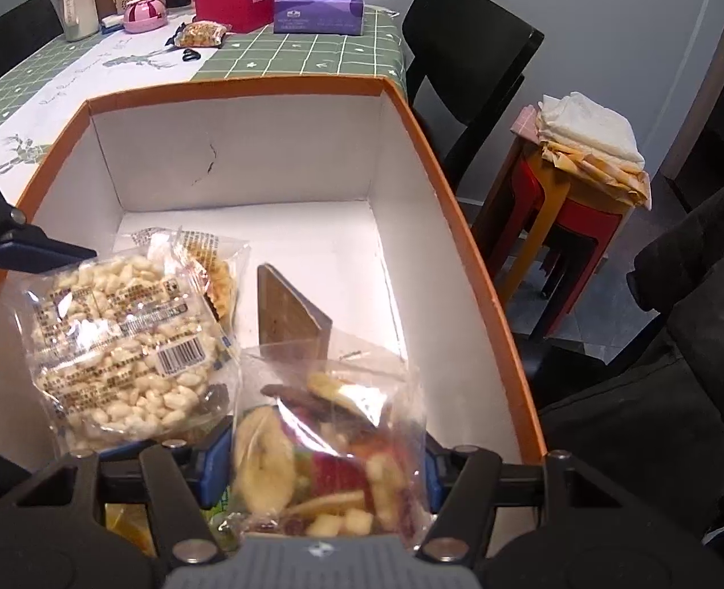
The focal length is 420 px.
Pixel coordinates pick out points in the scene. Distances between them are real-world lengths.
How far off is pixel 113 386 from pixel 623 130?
3.341 feet

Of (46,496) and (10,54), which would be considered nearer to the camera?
(46,496)

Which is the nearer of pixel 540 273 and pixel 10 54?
pixel 10 54

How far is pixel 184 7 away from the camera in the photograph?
77.4 centimetres

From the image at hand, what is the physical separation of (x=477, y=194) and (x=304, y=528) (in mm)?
1310

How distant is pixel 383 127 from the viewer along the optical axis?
0.286 metres

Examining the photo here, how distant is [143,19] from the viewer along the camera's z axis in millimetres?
627

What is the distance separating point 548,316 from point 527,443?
1.046 meters

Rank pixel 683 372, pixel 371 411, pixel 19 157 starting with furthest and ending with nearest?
1. pixel 19 157
2. pixel 683 372
3. pixel 371 411

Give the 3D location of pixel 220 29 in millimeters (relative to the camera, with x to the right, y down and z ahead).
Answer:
(-218, -440, 574)

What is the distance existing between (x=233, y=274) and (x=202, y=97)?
0.126 m

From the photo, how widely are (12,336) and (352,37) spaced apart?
68.9cm

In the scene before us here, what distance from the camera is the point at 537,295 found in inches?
51.06

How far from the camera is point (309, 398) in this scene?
0.383ft

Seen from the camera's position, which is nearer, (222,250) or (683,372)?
(222,250)

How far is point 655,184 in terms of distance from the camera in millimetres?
2015

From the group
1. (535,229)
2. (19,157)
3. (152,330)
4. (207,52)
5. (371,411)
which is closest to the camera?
(371,411)

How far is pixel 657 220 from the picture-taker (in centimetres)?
178.0

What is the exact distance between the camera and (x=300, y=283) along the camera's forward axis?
0.293m

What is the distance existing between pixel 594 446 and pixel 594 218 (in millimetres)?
589

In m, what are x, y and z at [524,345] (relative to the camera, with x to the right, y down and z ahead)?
(0.284, 0.083, 0.701)

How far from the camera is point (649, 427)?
36.1cm

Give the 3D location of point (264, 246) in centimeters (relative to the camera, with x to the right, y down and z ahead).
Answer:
(-7.2, -3.6, 31.2)
